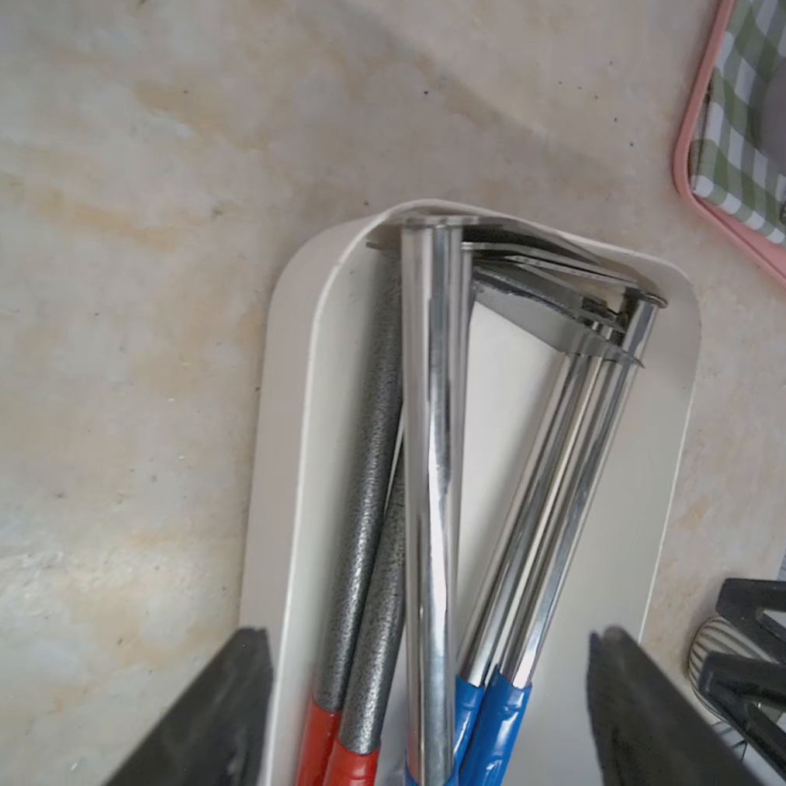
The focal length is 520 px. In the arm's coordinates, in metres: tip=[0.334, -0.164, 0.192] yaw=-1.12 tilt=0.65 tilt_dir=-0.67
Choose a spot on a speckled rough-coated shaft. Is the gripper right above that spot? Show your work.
Speckled rough-coated shaft: pixel (385, 370)
Spot straight below the gripper: (192, 386)
Offset right in the image ≈ 0.080 m
Offset up in the image ≈ 0.004 m
Image right, in the arm's axes = (cos(yaw), sin(yaw)) = (cos(-1.12), sin(-1.12)) = (0.436, -0.900)
Image up, in the arm's axes = (-sin(yaw), cos(yaw)) = (0.900, 0.436)
Move = offset right × image right + offset up × image up = 0.080 × (0.436, -0.900) + 0.004 × (0.900, 0.436) = (0.038, -0.070) m
New position = tip + move = (0.334, -0.164) + (0.038, -0.070) = (0.372, -0.234) m
Length of the move = √(0.038² + (-0.070)²) = 0.080 m
Lined up (within 0.02 m)? 0.080 ≥ 0.02, so no
